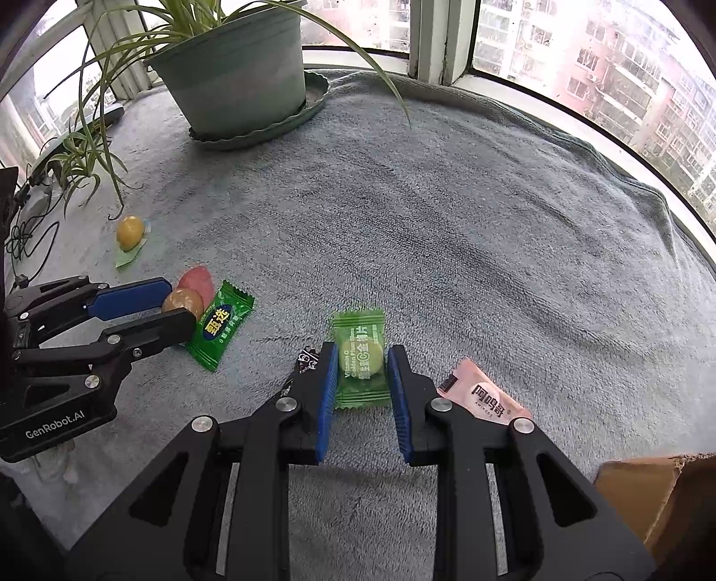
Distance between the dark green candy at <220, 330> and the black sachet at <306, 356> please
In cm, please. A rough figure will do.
The distance of the dark green candy at <220, 330> from the black sachet at <306, 356> is about 5 cm.
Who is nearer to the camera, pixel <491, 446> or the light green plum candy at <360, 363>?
Of the two, pixel <491, 446> and the light green plum candy at <360, 363>, the one nearest the camera is pixel <491, 446>.
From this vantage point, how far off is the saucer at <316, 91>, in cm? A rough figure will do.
The z-distance from the camera to the saucer at <316, 91> is 24 cm.
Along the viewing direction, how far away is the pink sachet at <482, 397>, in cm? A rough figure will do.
The camera sees the pink sachet at <482, 397> at a depth of 11 cm.
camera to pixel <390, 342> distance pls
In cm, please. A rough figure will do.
The distance from the camera to pixel <390, 342> is 13 cm.
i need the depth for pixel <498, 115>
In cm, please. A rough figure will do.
From the viewpoint of this photo, pixel <498, 115> is 21 cm away.
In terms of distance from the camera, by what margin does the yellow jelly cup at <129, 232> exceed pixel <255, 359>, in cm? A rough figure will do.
The yellow jelly cup at <129, 232> is farther from the camera than pixel <255, 359> by 3 cm.
